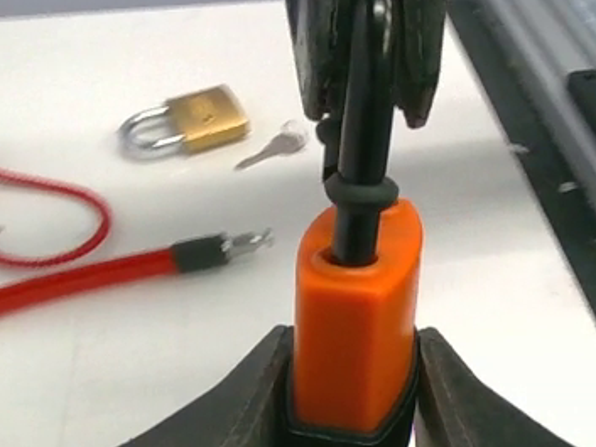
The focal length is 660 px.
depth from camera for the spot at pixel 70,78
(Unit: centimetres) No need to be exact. 48cm.
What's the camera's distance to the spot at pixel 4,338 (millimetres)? Roughly 312mm.
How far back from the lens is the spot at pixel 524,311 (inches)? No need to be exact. Depth: 12in.
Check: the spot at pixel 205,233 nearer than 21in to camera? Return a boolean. True
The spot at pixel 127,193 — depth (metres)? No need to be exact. Close to 0.38m.
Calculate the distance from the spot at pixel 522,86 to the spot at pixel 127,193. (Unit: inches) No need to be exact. Roughly 11in.
